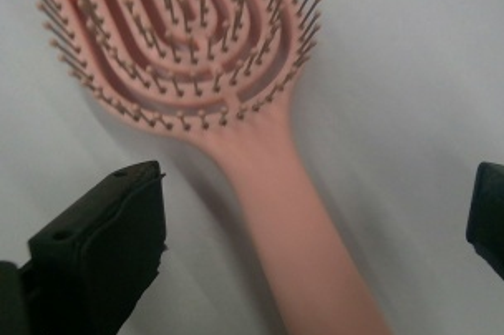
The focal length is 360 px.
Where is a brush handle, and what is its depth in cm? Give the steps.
Location: (332, 315)
Edges: (262, 265), (335, 229)
Size in the image = √((335 − 262)² + (265 − 229)²) = 81 px
Real size ≈ 2.3 cm
Distance from the camera = focal length × real size / size in the image = 360 × 2.3 / 81 = 10.2 cm
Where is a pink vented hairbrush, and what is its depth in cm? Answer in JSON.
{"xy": [183, 30], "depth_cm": 10.1}
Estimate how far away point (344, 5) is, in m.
0.133
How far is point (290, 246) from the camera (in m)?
0.098
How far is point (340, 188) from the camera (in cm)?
12.6
